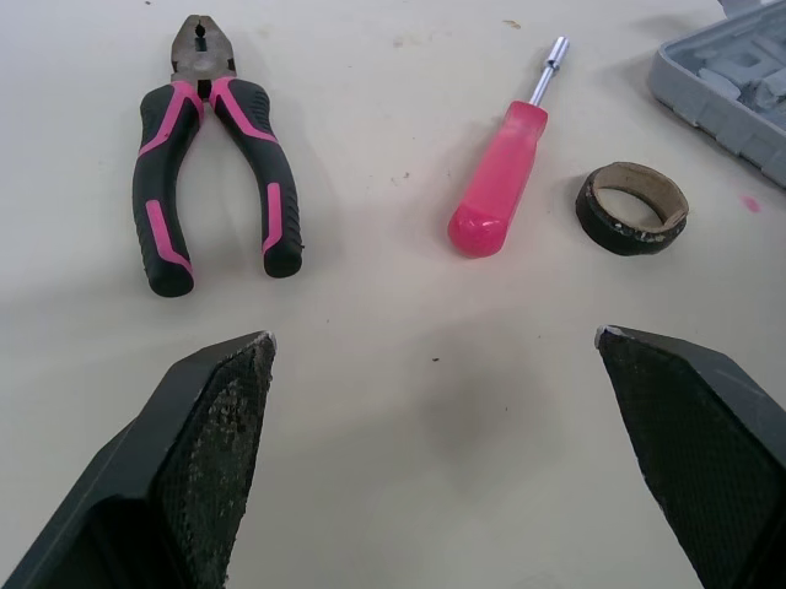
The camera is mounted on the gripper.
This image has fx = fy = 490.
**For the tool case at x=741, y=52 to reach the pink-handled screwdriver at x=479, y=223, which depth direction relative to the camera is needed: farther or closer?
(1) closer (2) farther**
1

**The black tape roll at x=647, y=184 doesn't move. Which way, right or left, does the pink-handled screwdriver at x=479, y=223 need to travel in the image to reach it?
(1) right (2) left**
1

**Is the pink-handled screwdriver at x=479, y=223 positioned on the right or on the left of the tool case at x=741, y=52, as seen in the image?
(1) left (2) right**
1

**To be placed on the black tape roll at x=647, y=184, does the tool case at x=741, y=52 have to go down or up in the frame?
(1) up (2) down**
2

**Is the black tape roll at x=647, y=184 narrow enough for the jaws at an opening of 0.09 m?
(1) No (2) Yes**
2

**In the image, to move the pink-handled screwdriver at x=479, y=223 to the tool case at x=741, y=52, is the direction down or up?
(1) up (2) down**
1

